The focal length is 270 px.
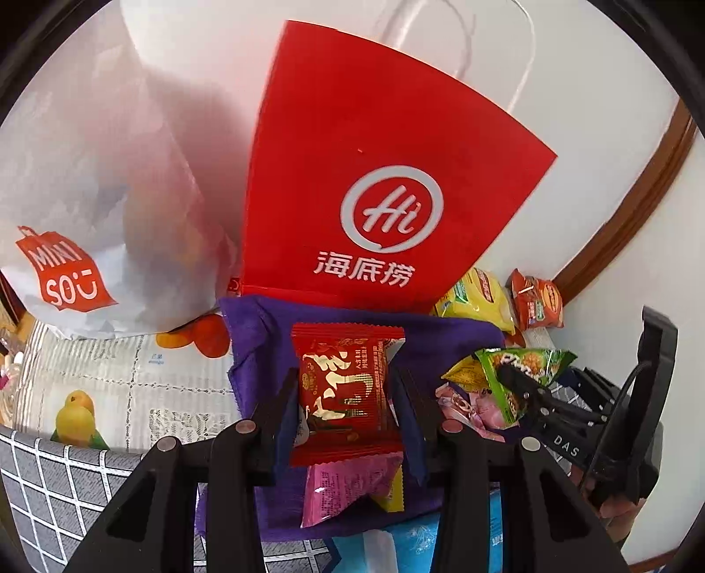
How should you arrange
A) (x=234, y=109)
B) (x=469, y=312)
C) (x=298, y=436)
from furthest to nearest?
(x=469, y=312)
(x=234, y=109)
(x=298, y=436)

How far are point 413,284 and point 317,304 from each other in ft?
0.336

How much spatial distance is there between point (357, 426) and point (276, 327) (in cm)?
17.9

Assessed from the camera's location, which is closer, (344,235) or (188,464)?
(188,464)

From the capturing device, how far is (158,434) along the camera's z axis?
0.174 metres

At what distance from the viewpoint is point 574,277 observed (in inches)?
19.14

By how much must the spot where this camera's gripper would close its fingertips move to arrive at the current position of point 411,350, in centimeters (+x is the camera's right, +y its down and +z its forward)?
(7.6, 1.7, 18.0)

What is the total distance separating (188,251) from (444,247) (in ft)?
0.742

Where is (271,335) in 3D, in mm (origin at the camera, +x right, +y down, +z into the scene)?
(-72, 29, 253)

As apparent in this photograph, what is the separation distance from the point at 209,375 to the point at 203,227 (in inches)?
5.36

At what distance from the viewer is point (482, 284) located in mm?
393

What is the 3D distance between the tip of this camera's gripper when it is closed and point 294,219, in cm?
12.6

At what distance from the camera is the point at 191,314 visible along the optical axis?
23.9 cm

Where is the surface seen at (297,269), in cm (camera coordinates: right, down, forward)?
(-4.4, -3.3, 23.9)

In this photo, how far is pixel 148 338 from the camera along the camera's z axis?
0.729 ft

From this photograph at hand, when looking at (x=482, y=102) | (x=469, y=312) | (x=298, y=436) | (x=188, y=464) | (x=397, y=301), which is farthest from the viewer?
(x=469, y=312)

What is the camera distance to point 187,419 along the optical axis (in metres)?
0.194

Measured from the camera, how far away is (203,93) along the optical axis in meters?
0.165

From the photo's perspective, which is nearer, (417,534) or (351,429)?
(351,429)

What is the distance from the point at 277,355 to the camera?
0.849 ft

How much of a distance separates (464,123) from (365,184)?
0.283 ft

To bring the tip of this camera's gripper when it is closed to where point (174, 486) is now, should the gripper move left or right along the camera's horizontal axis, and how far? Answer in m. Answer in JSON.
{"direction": "left", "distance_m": 0.045}

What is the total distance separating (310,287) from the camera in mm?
260

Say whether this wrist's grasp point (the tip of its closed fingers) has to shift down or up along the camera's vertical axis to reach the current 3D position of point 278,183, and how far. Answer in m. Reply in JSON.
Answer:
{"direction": "up", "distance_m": 0.118}

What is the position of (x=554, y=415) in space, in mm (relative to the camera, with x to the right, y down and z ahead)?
(138, 72, 129)

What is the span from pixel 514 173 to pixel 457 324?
0.697ft
